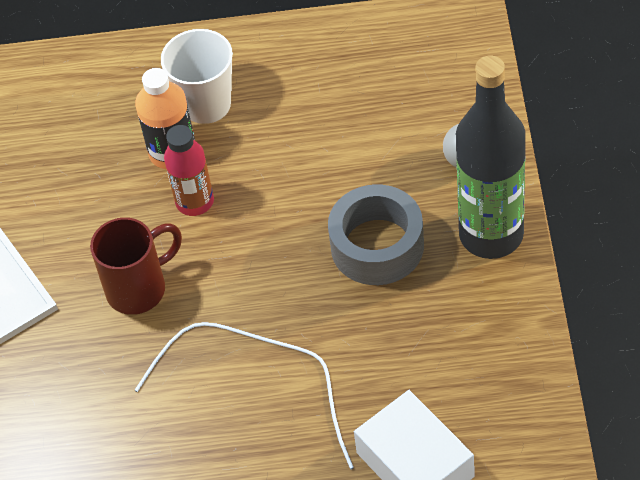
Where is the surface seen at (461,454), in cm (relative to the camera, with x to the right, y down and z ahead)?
(14.9, 22.6, 192.3)

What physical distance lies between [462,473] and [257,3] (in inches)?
57.58

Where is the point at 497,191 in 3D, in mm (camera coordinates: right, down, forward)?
(196, -53, 2013)

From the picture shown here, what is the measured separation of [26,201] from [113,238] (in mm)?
177

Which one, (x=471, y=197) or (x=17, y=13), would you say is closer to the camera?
(x=471, y=197)

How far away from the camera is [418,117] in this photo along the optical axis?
224.8cm

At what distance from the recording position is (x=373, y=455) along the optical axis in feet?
6.370

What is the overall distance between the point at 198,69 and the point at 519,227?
46.6 centimetres

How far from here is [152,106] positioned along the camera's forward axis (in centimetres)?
214.8

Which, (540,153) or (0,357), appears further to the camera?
(540,153)

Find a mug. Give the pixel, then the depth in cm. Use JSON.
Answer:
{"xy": [126, 249], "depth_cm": 212.6}

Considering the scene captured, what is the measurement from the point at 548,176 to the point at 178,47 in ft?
2.956

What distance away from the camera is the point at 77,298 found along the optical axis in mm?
2136

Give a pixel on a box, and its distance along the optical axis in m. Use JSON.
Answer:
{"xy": [412, 444], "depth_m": 1.934}

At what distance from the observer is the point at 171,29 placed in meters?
2.363

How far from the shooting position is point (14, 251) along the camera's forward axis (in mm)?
2169

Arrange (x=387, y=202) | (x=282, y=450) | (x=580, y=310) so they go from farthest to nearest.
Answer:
(x=580, y=310) → (x=387, y=202) → (x=282, y=450)

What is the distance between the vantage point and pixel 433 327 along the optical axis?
6.806 feet

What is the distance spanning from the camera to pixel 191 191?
7.054 ft
